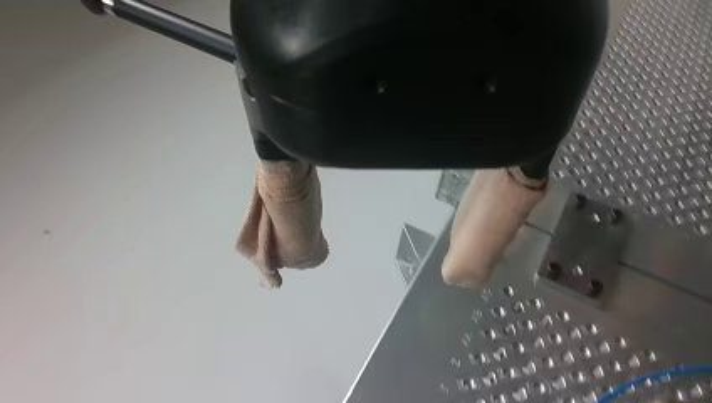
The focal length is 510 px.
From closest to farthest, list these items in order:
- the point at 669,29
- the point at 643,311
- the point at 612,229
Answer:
the point at 643,311, the point at 612,229, the point at 669,29

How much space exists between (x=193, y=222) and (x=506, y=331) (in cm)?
41.6

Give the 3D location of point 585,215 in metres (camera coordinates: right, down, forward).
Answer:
(0.181, -0.001, 0.415)

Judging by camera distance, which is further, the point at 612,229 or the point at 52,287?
the point at 52,287

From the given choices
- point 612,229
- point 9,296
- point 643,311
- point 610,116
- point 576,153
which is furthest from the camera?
point 9,296

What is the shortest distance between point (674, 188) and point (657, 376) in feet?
0.623

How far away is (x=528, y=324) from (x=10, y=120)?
721 millimetres

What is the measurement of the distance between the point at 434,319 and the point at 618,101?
33.3cm

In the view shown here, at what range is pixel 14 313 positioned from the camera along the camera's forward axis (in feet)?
1.739

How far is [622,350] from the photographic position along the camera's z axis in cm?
34.5

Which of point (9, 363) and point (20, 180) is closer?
point (9, 363)

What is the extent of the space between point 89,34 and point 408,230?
0.713 m

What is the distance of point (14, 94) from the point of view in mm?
735

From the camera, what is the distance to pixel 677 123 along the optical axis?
50.6 cm

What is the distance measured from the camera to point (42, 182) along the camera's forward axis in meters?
0.639

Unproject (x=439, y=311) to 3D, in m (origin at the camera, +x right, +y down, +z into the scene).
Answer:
(0.054, 0.065, 0.355)

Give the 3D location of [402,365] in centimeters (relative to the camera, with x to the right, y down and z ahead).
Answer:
(2.6, 9.5, 32.8)

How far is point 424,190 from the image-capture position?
62.0cm

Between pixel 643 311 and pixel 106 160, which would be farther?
pixel 106 160

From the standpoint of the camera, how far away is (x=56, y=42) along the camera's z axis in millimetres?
819

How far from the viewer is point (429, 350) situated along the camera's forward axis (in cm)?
33.6

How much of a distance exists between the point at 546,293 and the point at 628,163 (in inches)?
6.96

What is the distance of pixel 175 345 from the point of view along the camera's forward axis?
0.531 meters
